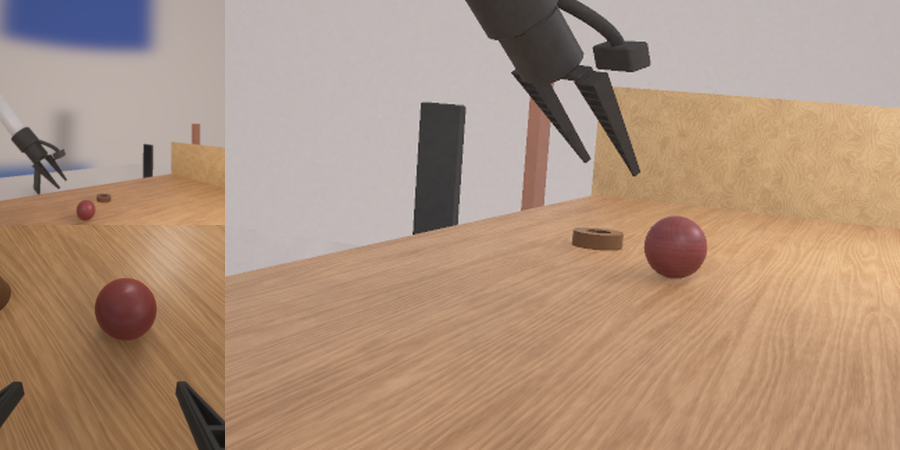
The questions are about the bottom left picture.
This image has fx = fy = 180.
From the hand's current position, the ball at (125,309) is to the right.
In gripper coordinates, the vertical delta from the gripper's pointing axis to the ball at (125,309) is 0.7 inches up.
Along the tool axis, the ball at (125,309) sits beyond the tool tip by 3.4 inches.
